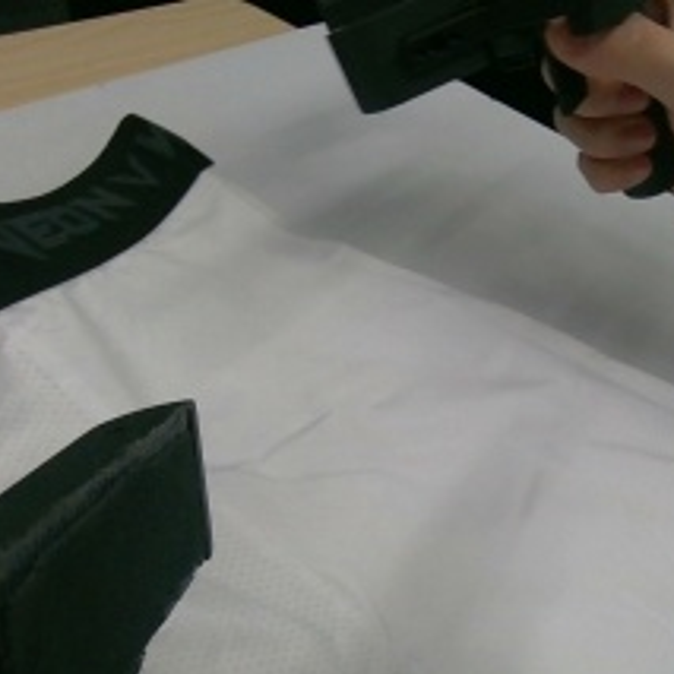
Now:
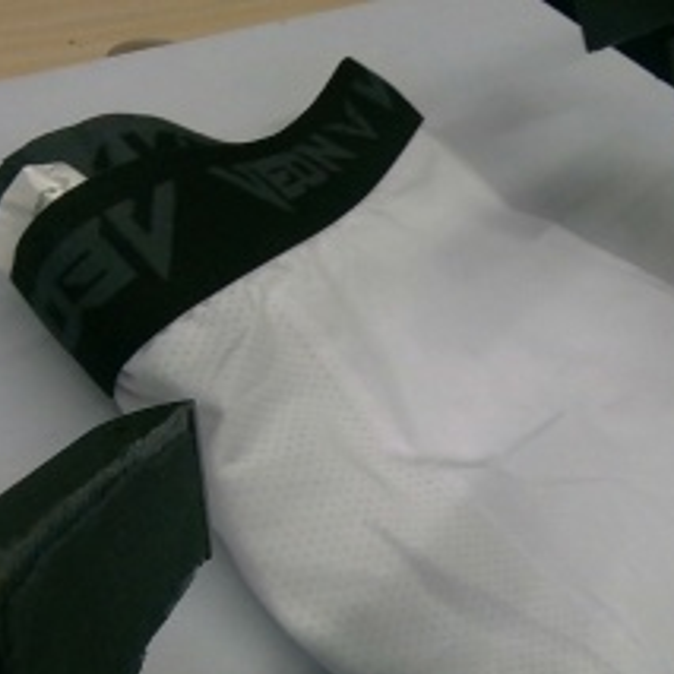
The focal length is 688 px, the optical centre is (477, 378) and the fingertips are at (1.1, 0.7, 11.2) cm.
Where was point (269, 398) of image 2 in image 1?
[0, 427]
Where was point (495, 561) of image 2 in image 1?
[234, 553]
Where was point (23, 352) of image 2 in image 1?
out of view
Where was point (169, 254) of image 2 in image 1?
out of view
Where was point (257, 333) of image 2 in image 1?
out of view
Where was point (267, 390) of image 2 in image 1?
out of view
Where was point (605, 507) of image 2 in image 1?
[361, 496]
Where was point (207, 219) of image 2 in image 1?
out of view
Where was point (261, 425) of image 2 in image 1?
out of view
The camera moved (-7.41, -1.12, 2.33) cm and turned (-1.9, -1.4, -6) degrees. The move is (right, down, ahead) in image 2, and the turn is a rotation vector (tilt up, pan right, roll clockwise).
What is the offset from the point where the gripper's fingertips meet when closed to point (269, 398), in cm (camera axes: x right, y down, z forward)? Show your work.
Same point in image 1: (0, 427)
Lens distortion: small
Without the rotation = (0, 427) rotated by (1.9, 1.4, 6) degrees = (23, 355)
Disparity in x = 23 − 269 = -246 px
Pixels from centre = 23 − 477 = -454 px
Depth = (focal length × move right − pixels from centre × move ahead) / disparity = (688 × (-7.41) − (-454) × 2.33) / (-246) = (-5098.08 − (-1057.82)) / (-246) = -4040.26 / (-246) = 16.4 cm
Right of the camera = (x − centre x) × depth / focal length = (269 − 477) × 16.4 / 688 = -5.0 cm
Down from the camera = (y − centre y) × depth / focal length = (398 − 378) × 16.4 / 688 = 0.5 cm
Offset = (right, down, depth) − fingertips = (-5.0, 0.5, 16.4) − (1.1, 0.7, 11.2) = (-6.1, -0.2, 5.2) cm
Would closing now pinch that exact spot? no
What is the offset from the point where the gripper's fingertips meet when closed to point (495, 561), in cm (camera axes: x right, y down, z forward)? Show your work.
Same point in image 1: (234, 553)
Lens distortion: small
Without the rotation = (234, 553) rotated by (1.9, 1.4, 6) degrees = (239, 503)
Disparity in x = 239 − 495 = -256 px
Pixels from centre = 239 − 477 = -238 px
Depth = (focal length × move right − pixels from centre × move ahead) / disparity = (688 × (-7.41) − (-238) × 2.33) / (-256) = (-5098.08 − (-554.54)) / (-256) = -4543.54 / (-256) = 17.7 cm
Right of the camera = (x − centre x) × depth / focal length = (495 − 477) × 17.7 / 688 = 0.5 cm
Down from the camera = (y − centre y) × depth / focal length = (561 − 378) × 17.7 / 688 = 4.7 cm
Offset = (right, down, depth) − fingertips = (0.5, 4.7, 17.7) − (1.1, 0.7, 11.2) = (-0.6, 4.0, 6.5) cm
Would closing now pinch that exact spot? no
